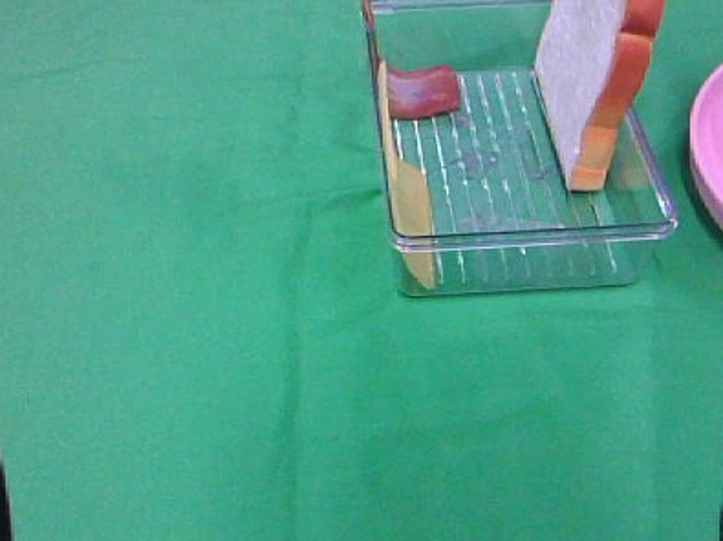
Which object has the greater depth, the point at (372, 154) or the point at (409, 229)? point at (372, 154)
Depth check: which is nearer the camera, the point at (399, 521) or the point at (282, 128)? point at (399, 521)
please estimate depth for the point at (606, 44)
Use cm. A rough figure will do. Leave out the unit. 43
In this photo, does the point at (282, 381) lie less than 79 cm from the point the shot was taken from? Yes
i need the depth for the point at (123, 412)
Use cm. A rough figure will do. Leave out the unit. 41
